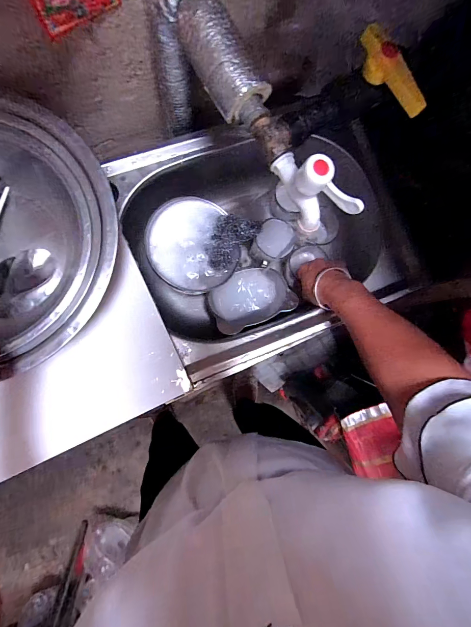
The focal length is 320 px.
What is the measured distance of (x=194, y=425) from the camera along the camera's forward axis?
44.66 inches

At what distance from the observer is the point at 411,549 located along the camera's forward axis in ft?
0.632

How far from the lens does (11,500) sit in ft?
3.704

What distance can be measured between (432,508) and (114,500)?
1192 millimetres

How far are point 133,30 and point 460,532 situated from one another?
574 millimetres

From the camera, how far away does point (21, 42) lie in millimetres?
337

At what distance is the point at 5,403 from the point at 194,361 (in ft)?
0.796

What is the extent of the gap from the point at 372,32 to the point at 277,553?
0.423 m

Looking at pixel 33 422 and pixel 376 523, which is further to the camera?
pixel 33 422

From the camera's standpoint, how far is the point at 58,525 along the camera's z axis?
3.778ft

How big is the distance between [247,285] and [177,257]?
5.67 inches

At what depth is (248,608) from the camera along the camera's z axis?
17.5 cm

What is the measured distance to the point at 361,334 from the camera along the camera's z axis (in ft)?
1.249

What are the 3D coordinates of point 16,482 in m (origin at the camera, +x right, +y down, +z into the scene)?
(-0.787, 0.606, 1.136)

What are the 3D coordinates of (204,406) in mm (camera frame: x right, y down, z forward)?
(-111, 336, 1136)

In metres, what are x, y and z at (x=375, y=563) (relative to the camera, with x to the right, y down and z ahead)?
(0.083, 0.149, 0.188)

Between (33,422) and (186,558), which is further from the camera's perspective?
(33,422)

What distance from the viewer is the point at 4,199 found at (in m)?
0.404

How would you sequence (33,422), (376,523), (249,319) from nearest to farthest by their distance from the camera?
(376,523) < (33,422) < (249,319)

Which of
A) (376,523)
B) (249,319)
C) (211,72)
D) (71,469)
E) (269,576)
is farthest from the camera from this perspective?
(71,469)

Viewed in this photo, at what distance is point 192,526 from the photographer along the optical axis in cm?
22.6

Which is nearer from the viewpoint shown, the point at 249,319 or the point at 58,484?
the point at 249,319

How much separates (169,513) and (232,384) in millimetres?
814
